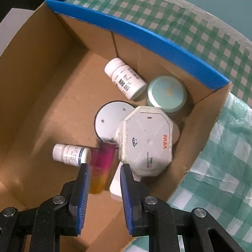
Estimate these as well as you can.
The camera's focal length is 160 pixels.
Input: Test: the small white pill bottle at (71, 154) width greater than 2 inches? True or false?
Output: False
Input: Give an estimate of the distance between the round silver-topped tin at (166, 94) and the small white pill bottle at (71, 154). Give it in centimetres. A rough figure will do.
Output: I get 14 centimetres.
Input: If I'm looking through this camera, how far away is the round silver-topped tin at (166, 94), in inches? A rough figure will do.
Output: Looks like 6 inches.
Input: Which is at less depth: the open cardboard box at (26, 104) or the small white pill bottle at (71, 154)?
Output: The closer one is the small white pill bottle.
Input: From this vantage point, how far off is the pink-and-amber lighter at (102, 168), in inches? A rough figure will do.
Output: It's 8 inches away.
